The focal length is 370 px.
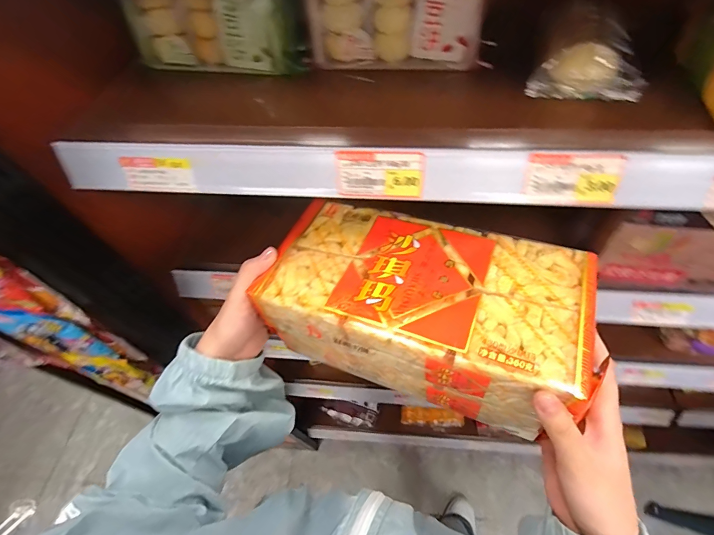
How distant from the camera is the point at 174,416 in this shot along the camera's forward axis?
0.323 metres

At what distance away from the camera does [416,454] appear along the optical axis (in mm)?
1258

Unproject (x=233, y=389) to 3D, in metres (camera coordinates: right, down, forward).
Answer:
(-0.105, 0.105, 0.329)

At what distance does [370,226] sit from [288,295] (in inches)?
3.70

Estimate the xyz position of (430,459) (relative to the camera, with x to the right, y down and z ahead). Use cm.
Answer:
(25.4, 64.6, 125.3)

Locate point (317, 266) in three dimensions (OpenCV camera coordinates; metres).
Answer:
(-0.031, -0.001, 0.305)

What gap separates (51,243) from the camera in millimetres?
413

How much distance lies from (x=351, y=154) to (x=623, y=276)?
0.338m

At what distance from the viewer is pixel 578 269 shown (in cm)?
26.6

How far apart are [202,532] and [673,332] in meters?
0.699

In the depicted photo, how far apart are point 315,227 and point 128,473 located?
0.866 feet

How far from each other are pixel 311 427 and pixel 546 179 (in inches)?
44.73

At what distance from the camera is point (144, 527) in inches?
11.78

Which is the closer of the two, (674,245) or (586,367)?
(586,367)

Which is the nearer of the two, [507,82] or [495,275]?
[495,275]

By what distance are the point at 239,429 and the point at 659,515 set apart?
54.24 inches

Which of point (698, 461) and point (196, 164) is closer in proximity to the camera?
point (196, 164)

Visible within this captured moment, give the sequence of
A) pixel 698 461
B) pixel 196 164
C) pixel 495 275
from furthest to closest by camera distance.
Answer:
pixel 698 461 > pixel 196 164 > pixel 495 275

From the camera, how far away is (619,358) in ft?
1.952

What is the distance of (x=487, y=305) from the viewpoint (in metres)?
0.258

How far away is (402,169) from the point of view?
0.947ft

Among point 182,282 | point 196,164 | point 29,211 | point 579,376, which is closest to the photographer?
point 579,376

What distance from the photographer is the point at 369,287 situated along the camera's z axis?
0.279 metres
